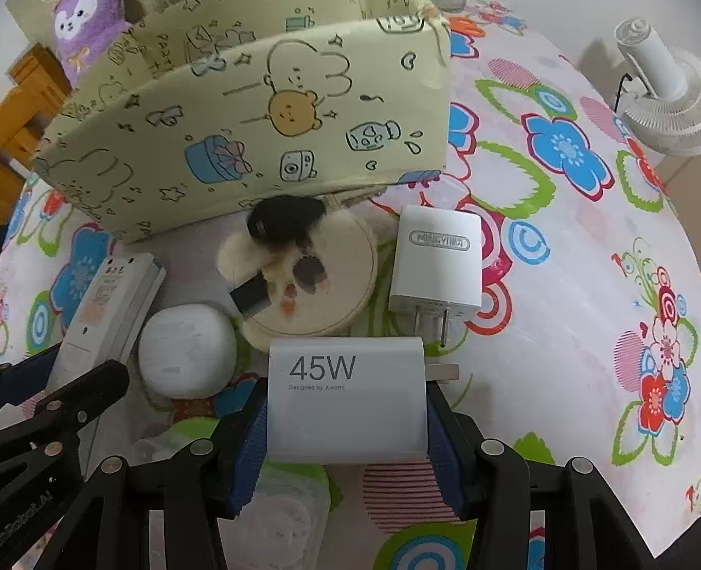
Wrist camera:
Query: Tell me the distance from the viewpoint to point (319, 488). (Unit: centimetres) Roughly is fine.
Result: 11 centimetres
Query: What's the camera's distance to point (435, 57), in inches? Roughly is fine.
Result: 4 inches
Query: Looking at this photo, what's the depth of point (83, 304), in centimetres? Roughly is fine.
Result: 13 centimetres
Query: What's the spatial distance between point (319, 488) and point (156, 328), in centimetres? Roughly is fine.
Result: 11 centimetres
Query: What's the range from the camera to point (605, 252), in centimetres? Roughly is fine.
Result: 15 centimetres
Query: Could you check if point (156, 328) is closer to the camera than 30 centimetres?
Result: yes
